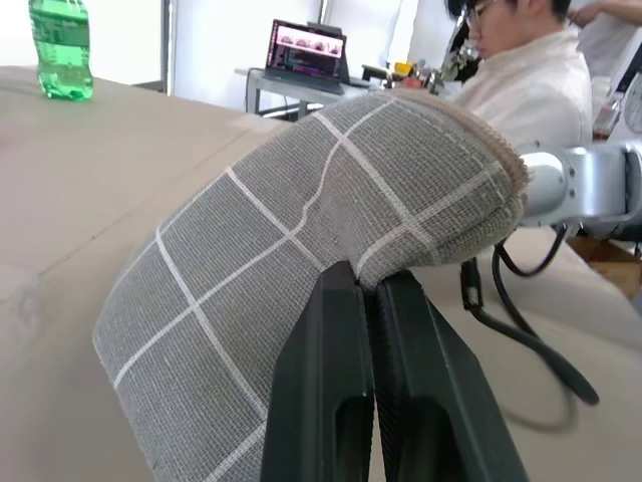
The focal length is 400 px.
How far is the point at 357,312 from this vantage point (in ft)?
0.24

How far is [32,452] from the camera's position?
0.12 metres

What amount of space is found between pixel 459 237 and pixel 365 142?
3.7 centimetres

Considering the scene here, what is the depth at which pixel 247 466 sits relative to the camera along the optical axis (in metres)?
0.09

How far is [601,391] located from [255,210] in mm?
210

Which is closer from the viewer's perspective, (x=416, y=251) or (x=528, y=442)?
(x=416, y=251)

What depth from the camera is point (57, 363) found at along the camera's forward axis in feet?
0.52

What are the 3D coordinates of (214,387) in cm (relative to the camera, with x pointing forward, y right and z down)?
(9.9, -2.7, 3.6)

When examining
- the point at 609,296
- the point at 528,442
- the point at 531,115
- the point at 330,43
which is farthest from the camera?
the point at 330,43

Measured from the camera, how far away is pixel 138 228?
266 millimetres

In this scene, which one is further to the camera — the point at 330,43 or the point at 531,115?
the point at 330,43

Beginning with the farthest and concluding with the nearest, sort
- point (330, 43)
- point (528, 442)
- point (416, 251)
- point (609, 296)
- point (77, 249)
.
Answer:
point (330, 43) → point (609, 296) → point (77, 249) → point (528, 442) → point (416, 251)

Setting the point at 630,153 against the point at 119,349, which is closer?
the point at 119,349

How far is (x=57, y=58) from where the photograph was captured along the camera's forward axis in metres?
0.48

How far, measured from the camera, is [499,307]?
0.26 meters

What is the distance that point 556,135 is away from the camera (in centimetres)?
70.6

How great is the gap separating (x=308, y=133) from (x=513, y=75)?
2.757ft

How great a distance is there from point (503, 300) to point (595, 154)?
0.380 ft

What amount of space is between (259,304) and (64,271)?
0.521 feet

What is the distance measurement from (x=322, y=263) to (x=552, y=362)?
180 millimetres

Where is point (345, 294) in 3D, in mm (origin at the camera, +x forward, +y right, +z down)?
(79, 5, 10)

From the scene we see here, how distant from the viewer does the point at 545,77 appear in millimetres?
738

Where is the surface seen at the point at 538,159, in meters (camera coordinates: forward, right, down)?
(0.259, 0.143, -0.056)
